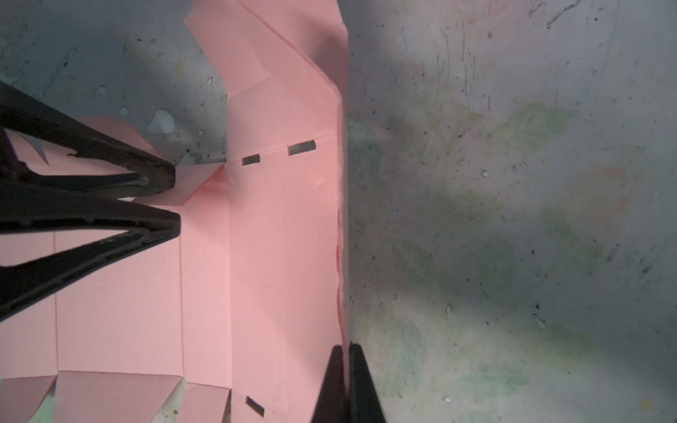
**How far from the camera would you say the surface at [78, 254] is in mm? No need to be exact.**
101

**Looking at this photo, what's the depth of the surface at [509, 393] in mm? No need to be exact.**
163

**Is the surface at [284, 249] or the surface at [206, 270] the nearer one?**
surface at [284, 249]

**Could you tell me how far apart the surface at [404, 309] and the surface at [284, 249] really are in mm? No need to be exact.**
93

